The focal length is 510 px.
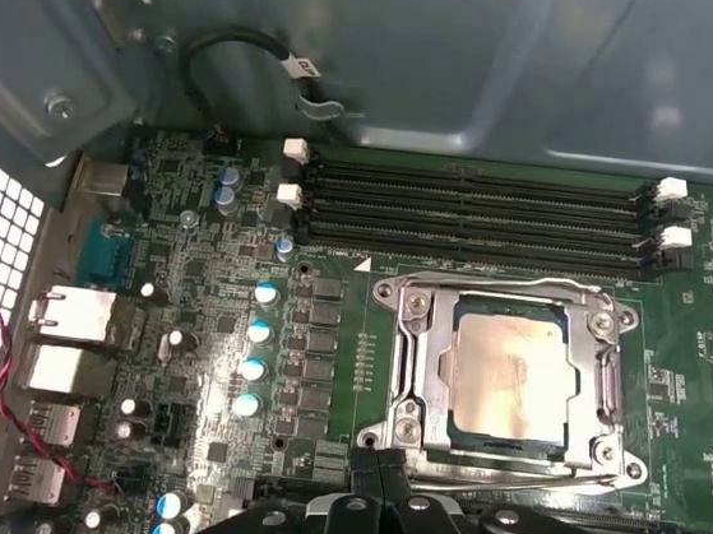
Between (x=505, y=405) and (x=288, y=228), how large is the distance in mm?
101

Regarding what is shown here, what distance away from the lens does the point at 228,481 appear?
0.174m

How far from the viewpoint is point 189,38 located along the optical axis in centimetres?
16.7

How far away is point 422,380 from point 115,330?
0.353 ft

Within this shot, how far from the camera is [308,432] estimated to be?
0.174 metres

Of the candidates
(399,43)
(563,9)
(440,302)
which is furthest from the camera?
(440,302)

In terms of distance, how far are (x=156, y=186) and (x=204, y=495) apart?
123 millimetres

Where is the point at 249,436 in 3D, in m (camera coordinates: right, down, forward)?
(-0.038, 0.061, 0.179)

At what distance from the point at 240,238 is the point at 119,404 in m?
0.076

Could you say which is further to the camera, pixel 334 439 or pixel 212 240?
pixel 212 240

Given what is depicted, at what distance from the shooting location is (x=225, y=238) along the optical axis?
0.203 meters

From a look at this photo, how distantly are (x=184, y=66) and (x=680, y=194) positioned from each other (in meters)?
0.188

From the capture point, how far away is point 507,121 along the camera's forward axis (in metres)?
0.195

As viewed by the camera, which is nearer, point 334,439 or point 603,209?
point 334,439

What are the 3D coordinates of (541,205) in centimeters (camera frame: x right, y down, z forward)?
(7.6, -2.5, 20.9)

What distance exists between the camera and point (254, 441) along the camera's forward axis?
7.03 inches

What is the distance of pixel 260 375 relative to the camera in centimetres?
17.9

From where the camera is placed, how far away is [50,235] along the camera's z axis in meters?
0.167

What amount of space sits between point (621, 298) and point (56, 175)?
0.213 meters

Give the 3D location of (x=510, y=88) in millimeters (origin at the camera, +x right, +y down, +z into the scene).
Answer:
(54, -62, 178)

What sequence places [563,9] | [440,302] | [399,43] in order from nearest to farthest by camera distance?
1. [563,9]
2. [399,43]
3. [440,302]

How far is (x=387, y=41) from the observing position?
0.166 meters

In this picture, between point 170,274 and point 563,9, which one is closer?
point 563,9
